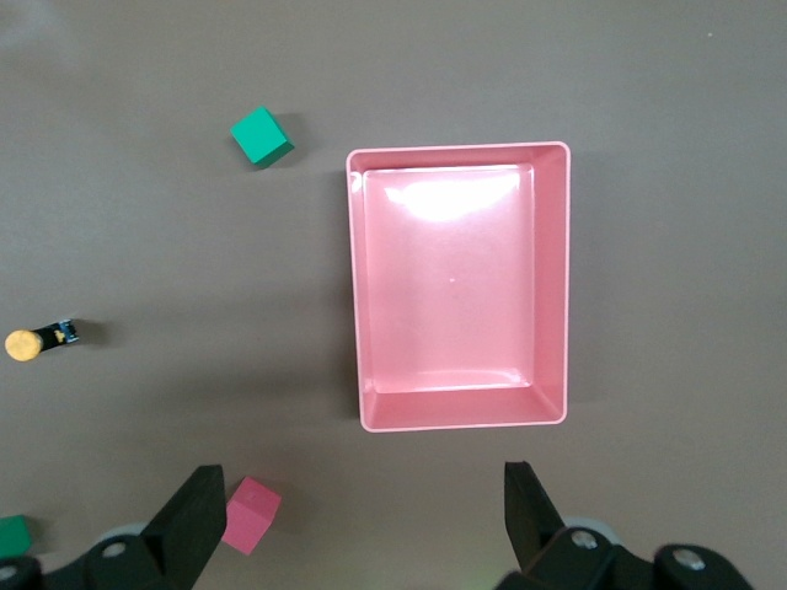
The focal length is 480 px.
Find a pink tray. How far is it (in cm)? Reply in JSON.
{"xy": [358, 296], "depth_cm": 56.4}
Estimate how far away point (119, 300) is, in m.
0.631
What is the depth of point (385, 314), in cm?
63.7
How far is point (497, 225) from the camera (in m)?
0.617
